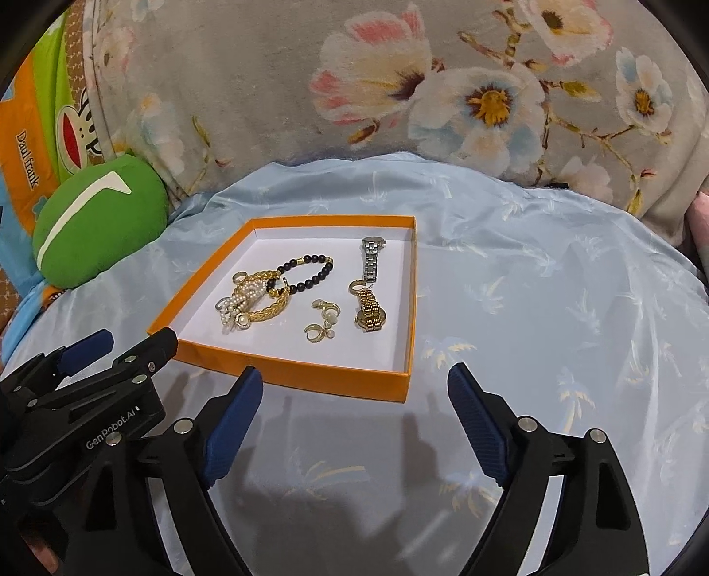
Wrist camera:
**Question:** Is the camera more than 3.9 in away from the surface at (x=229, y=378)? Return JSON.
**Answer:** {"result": true}

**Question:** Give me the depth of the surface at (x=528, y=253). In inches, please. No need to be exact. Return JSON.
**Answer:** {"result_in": 10}

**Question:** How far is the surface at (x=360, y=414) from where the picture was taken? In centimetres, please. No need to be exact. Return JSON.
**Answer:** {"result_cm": 15}

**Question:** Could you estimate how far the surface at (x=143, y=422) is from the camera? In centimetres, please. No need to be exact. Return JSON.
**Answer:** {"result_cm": 8}

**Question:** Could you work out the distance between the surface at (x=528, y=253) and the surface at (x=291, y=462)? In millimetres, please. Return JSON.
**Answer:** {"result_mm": 295}

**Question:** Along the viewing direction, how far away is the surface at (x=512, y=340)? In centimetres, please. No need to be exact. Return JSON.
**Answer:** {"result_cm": 18}

